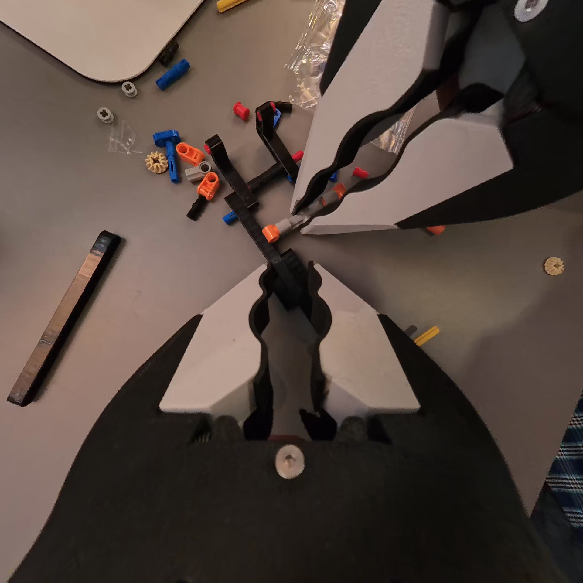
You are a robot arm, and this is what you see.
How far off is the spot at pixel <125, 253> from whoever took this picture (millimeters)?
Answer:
146 millimeters.
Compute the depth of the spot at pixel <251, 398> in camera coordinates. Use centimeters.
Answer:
7.0 centimeters.
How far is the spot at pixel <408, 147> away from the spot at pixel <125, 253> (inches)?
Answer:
6.1 inches.
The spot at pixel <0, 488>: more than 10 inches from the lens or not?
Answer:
No.
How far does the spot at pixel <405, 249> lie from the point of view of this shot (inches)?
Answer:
6.5 inches.
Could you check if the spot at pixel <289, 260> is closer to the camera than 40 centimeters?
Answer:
Yes.
